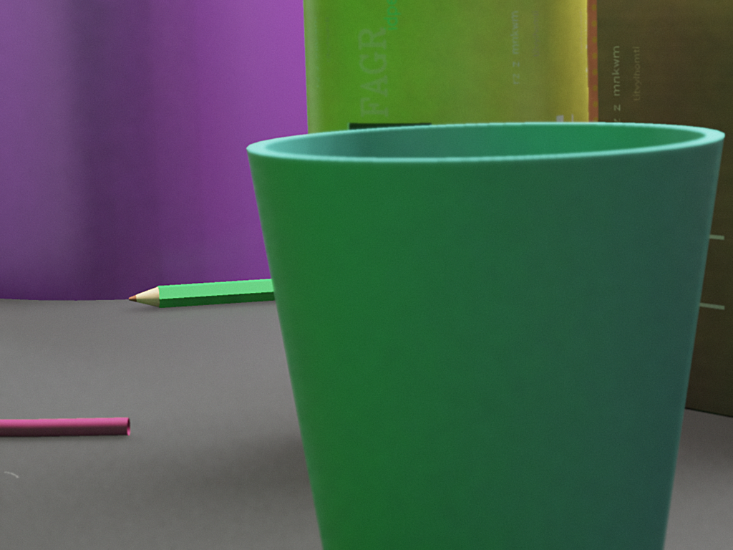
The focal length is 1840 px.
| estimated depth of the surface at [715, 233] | 473 mm |
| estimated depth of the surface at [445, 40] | 414 mm |
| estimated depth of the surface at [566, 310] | 292 mm |
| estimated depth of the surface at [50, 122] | 697 mm |
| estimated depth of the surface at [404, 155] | 360 mm |
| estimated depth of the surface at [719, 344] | 477 mm |
